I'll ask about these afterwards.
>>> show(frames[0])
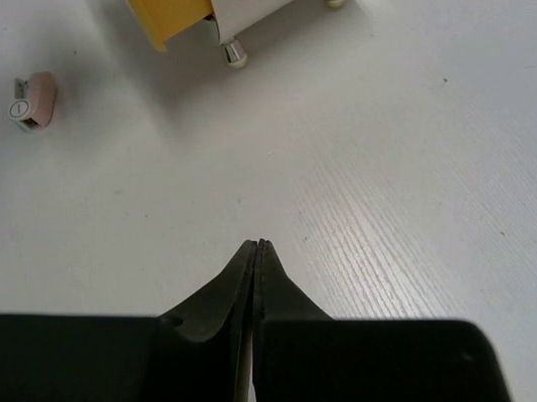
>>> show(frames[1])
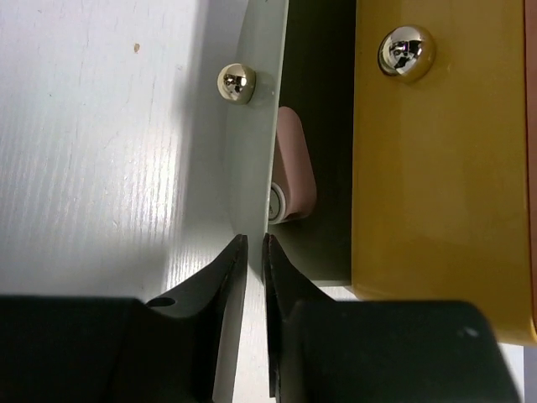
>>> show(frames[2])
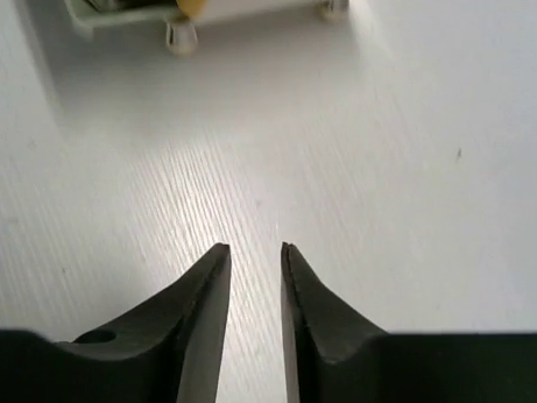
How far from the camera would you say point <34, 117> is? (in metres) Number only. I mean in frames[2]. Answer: 0.284
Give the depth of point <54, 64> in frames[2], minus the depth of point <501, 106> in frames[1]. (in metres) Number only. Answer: 0.186
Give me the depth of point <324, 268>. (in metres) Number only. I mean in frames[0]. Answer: 0.324
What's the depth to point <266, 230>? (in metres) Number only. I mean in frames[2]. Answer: 0.313
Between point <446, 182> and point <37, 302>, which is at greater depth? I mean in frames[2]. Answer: point <446, 182>
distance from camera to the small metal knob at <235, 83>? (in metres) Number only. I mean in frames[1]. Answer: 0.180
